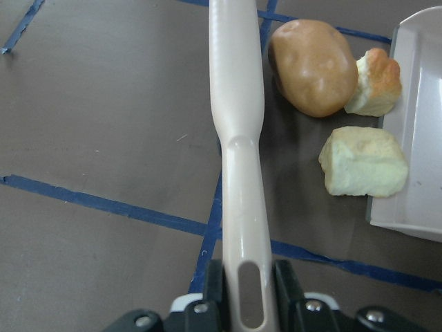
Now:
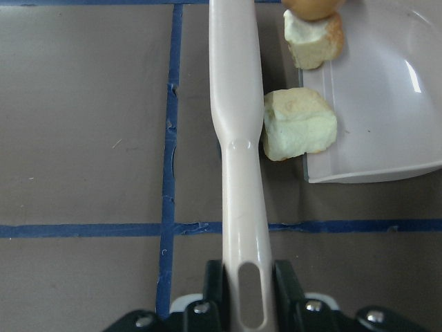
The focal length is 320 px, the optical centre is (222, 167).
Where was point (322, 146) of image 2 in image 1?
[386, 192]
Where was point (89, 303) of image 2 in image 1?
[124, 282]
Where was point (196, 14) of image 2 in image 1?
hidden
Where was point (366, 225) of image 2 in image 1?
[410, 281]
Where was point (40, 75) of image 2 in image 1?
[125, 56]
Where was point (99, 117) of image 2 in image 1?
[171, 109]
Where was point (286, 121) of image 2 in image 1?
[354, 160]
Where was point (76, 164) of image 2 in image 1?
[140, 147]
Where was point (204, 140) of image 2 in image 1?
[265, 154]
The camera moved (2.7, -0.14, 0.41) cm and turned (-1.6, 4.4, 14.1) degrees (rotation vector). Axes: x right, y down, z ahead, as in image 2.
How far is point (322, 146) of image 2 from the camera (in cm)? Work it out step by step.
Match in image 1: (386, 192)
Lens distortion: small
Corrected for the turn = (386, 192) rotated by (1.6, -4.4, -14.1) degrees = (356, 146)
Disparity in x = 356 - 322 = 34 px
Pixels from centre = 356 - 222 = 134 px
Depth = (focal length · move right - pixels from centre · move ahead) / disparity = (320 · 2.7 - 134 · 0.41) / 34 = (864 - 54.94) / 34 = 809.06 / 34 = 23.8 cm
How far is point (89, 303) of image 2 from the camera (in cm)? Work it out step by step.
Match in image 1: (124, 282)
Lens distortion: small
Corrected for the turn = (124, 282) rotated by (1.6, -4.4, -14.1) degrees = (129, 298)
Disparity in x = 129 - 89 = 40 px
Pixels from centre = 129 - 222 = -93 px
Depth = (focal length · move right - pixels from centre · move ahead) / disparity = (320 · 2.7 - (-93) · 0.41) / 40 = (864 - (-38.13)) / 40 = 902.13 / 40 = 22.6 cm
